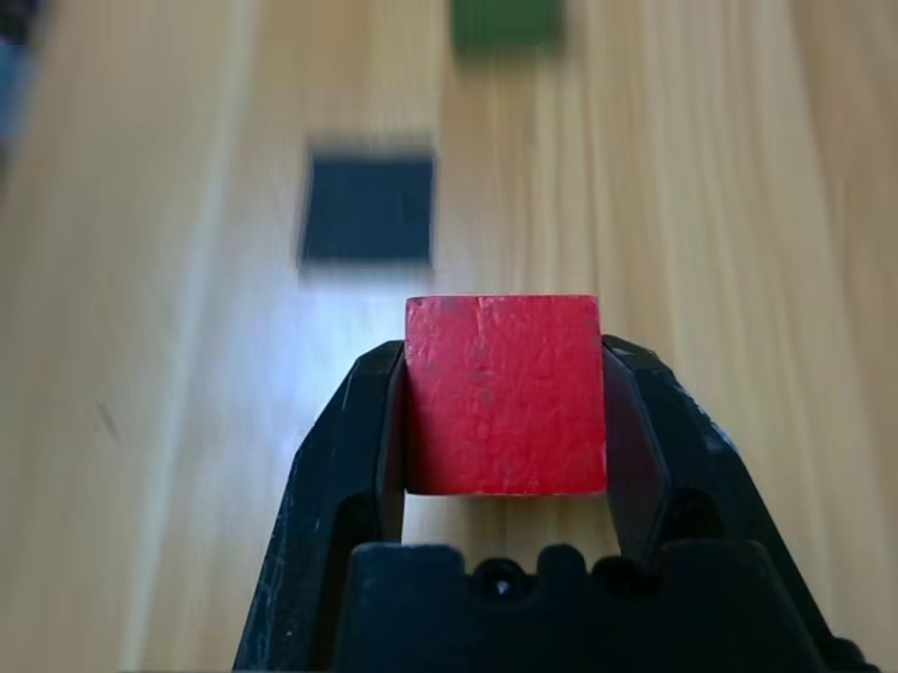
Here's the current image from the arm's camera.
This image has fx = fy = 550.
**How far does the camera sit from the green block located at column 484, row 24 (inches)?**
approximately 8.3 inches

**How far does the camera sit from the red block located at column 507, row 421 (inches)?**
approximately 4.4 inches

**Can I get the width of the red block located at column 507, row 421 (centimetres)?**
approximately 3.9 centimetres

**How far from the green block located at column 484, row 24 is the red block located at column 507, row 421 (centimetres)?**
approximately 17.0 centimetres

